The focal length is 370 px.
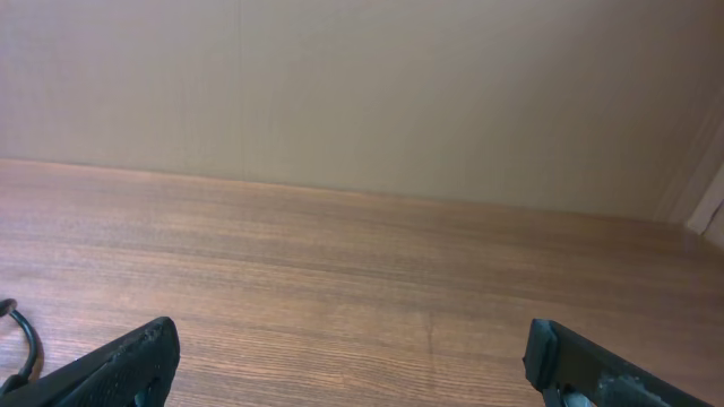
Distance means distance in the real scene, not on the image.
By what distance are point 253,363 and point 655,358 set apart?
1.212 ft

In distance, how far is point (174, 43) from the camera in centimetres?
55.5

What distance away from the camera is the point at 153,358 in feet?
0.269

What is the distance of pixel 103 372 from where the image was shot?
0.066m

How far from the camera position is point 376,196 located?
2.064 ft

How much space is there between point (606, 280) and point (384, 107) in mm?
387

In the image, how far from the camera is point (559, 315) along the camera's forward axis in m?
0.388

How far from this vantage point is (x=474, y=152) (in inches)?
23.69

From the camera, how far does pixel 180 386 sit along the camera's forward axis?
278 mm

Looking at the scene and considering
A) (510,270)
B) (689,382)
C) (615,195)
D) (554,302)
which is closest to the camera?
(689,382)

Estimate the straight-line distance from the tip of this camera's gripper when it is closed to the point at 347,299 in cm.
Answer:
29.7

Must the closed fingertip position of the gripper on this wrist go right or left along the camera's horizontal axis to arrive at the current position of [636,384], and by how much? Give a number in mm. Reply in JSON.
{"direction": "right", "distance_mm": 48}

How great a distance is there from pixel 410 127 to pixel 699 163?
0.473 metres

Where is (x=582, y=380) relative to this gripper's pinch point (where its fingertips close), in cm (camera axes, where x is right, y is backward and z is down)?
(4.6, 2.0, 0.2)

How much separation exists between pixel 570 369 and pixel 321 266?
36.8cm

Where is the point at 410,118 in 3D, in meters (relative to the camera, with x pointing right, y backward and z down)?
(0.083, -0.584, -0.135)

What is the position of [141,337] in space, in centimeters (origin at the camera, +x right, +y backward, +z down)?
(-4.7, -7.8, 2.9)

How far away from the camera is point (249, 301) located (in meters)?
0.369

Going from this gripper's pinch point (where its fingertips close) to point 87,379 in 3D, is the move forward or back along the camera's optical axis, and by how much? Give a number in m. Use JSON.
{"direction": "back", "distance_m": 0.032}

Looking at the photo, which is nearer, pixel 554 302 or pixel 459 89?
pixel 554 302

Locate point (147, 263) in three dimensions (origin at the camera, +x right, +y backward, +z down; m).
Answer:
(-0.237, -0.410, 0.069)

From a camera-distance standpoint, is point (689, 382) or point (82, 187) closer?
point (689, 382)

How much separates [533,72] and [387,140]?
240mm

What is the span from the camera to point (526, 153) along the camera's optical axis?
0.597 metres

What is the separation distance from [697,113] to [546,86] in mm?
236

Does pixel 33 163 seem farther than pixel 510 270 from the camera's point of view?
Yes

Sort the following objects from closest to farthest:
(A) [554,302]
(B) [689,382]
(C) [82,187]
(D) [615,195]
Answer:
(B) [689,382] < (A) [554,302] < (C) [82,187] < (D) [615,195]
